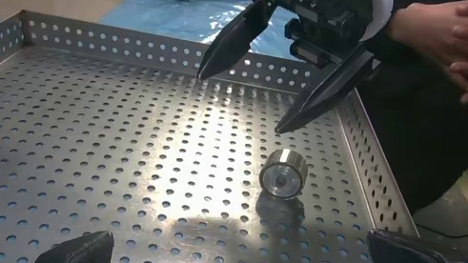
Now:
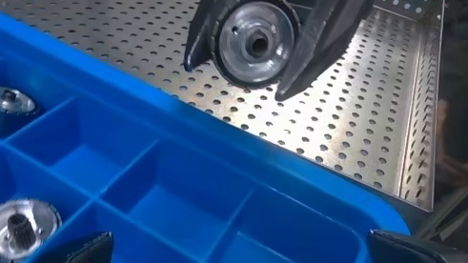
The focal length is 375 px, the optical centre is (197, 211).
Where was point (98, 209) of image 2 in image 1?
out of view
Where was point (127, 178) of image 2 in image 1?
out of view
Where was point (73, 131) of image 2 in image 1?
out of view
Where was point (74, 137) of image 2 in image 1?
out of view
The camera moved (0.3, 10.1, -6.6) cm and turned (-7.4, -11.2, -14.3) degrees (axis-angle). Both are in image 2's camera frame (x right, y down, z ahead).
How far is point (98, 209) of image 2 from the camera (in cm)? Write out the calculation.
In image 1: out of view, so can't triangulate
Estimated depth: about 16.6 cm
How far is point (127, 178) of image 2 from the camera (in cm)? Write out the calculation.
In image 1: out of view, so can't triangulate
Estimated depth: about 18.2 cm
